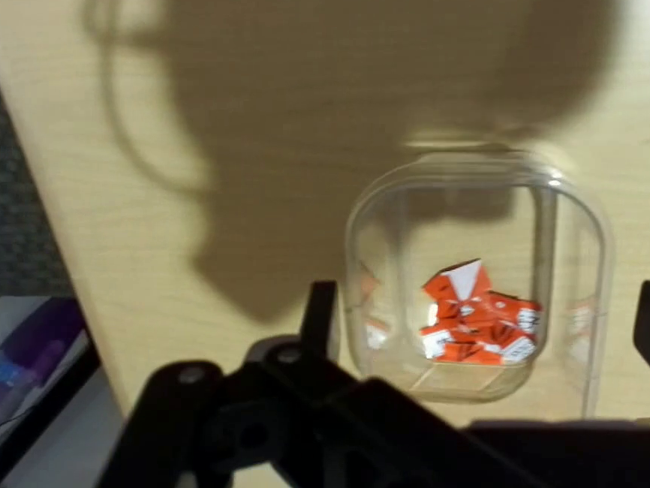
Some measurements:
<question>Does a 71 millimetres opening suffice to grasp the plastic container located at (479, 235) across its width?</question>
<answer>Nope.</answer>
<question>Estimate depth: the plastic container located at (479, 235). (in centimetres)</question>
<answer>About 35.1 centimetres.</answer>
